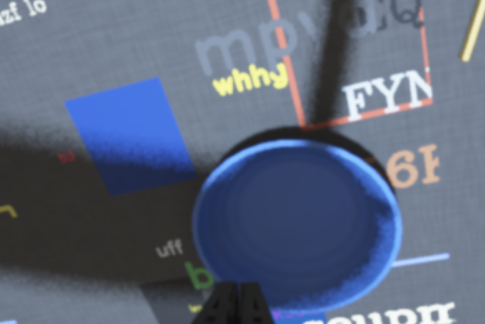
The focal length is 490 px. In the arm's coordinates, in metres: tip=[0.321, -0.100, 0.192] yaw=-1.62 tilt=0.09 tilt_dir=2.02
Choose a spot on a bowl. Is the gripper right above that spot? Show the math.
Bowl: at (298, 225)
Spot straight below the gripper: (269, 149)
Offset right in the image ≈ 0.018 m
Offset up in the image ≈ -0.057 m
Image right, in the arm's axes = (cos(yaw), sin(yaw)) = (cos(-1.62), sin(-1.62)) = (-0.049, -0.999)
Image up, in the arm's axes = (-sin(yaw), cos(yaw)) = (0.999, -0.049)
Move = offset right × image right + offset up × image up = 0.018 × (-0.049, -0.999) + (-0.057) × (0.999, -0.049) = (-0.058, -0.015) m
Target = tip + move = (0.321, -0.100) + (-0.058, -0.015) = (0.263, -0.115) m
Distance to move = √((-0.058)² + (-0.015)²) = 0.060 m
Lined up (within 0.02 m)? 0.060 ≥ 0.02, so no
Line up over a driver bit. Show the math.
Driver bit: at (482, 0)
Spot straight below the gripper: (269, 149)
Offset right in the image ≈ 0.095 m
Offset up in the image ≈ 0.074 m
Image right, in the arm's axes = (cos(yaw), sin(yaw)) = (cos(-1.62), sin(-1.62)) = (-0.049, -0.999)
Image up, in the arm's axes = (-sin(yaw), cos(yaw)) = (0.999, -0.049)
Move = offset right × image right + offset up × image up = 0.095 × (-0.049, -0.999) + 0.074 × (0.999, -0.049) = (0.069, -0.099) m
Target = tip + move = (0.321, -0.100) + (0.069, -0.099) = (0.390, -0.199) m
Distance to move = √(0.069² + (-0.099)²) = 0.121 m
Lined up before moving (within 0.02 m)? 0.121 ≥ 0.02, so no
